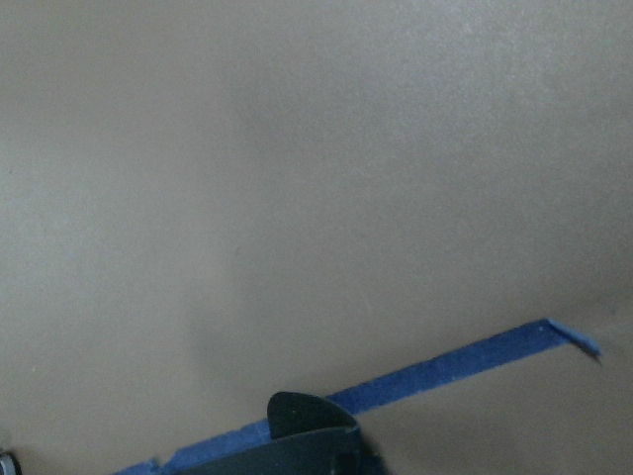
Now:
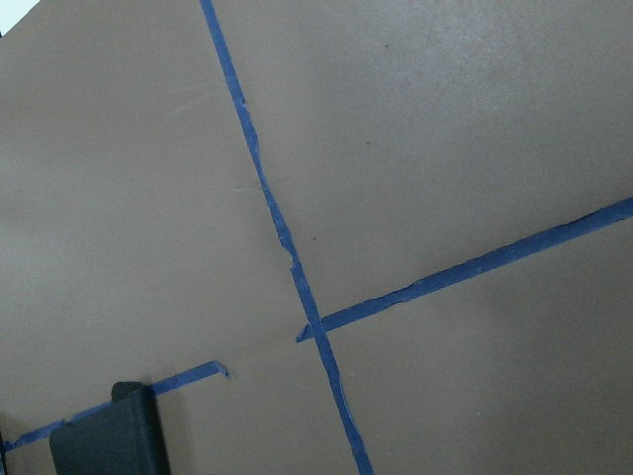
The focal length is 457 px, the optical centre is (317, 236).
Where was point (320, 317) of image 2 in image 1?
out of view
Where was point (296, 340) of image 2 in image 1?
out of view
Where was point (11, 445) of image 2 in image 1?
out of view
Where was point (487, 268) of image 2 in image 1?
out of view
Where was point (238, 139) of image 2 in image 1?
out of view
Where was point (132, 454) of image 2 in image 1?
out of view
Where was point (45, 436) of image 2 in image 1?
out of view
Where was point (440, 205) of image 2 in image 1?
out of view
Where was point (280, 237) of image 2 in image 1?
out of view
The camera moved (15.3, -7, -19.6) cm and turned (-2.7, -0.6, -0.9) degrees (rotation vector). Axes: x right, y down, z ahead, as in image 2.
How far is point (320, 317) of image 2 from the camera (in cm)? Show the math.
Match in image 1: out of view, so can't triangulate
Depth: about 31.8 cm
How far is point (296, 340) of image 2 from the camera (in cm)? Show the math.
Match in image 1: out of view, so can't triangulate
Depth: about 32.5 cm
